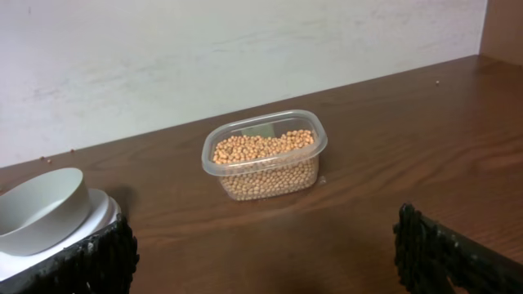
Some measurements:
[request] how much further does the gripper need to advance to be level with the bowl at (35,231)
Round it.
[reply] 6 inches.
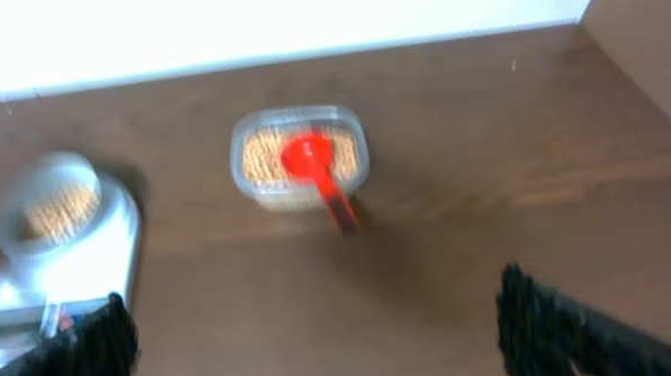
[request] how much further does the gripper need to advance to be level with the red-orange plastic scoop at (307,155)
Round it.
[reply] 14 inches.
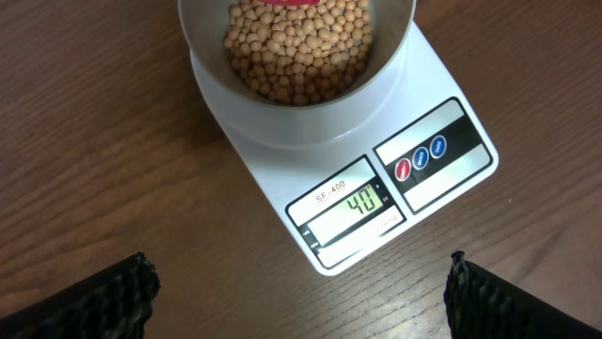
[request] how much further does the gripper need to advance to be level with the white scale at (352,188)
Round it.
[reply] 4 inches.
